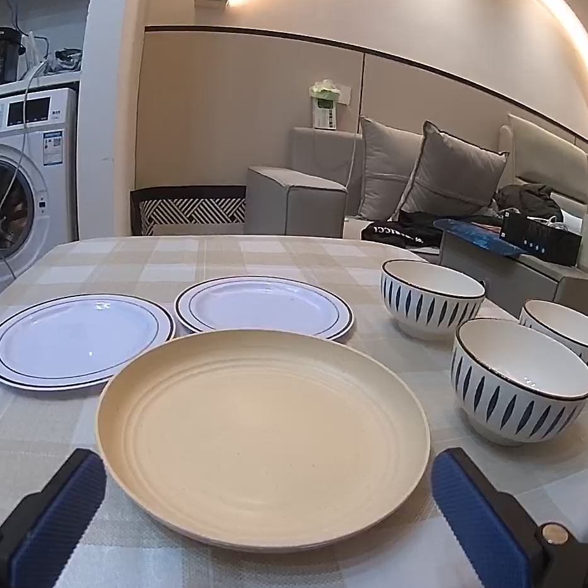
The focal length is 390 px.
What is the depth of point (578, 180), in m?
1.780
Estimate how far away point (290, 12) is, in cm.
134.9
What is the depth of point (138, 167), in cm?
157.6
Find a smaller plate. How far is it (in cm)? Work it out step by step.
Pixel: (277, 304)
Endpoints: (176, 301), (351, 310)
Apparent size = √((351 - 176)² + (310 - 301)²) = 175 px
Physical size ≈ 18.7 cm
Depth = focal length × physical size / apparent size = 390 × 18.7 / 175 = 41.7 cm
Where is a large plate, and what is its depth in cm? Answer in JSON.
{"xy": [62, 344], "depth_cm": 31.8}
